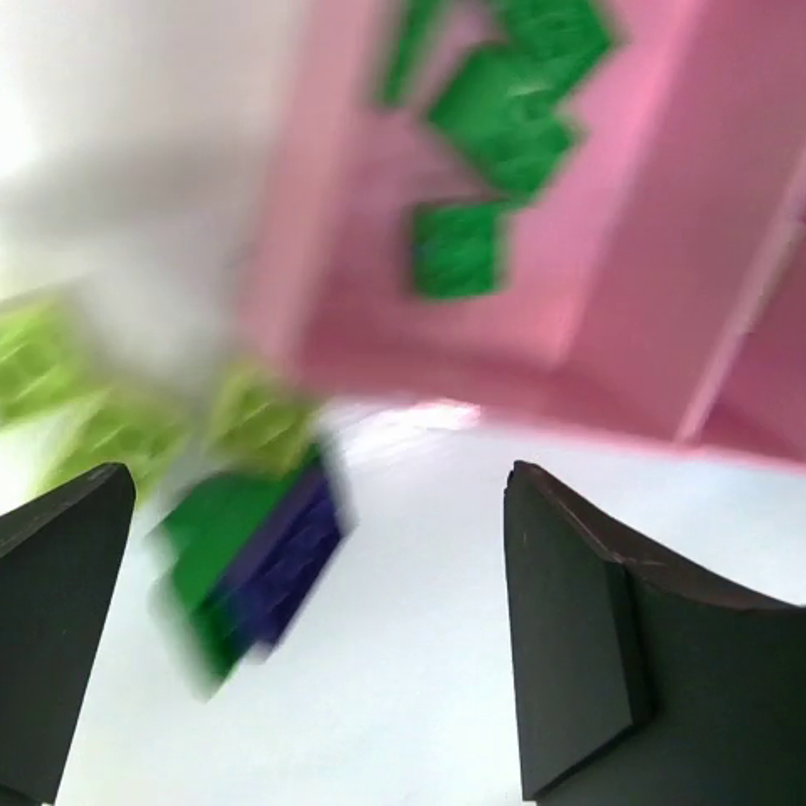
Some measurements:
Question: Say which is nearer to the lens: the green brick at (x=496, y=116) or the pink tray at (x=645, y=259).
Answer: Closer: the green brick

Question: How wide does the hand have to open to take the green brick at (x=496, y=116)?
Answer: 4.7 centimetres

